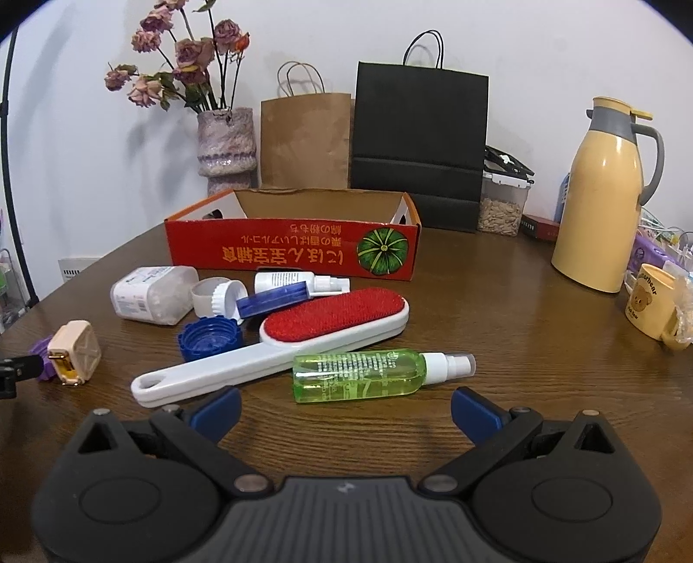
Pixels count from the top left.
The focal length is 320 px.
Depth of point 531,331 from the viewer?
295 mm
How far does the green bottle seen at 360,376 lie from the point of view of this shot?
200 mm
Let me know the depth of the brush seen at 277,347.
225 mm
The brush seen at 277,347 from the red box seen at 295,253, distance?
177 mm
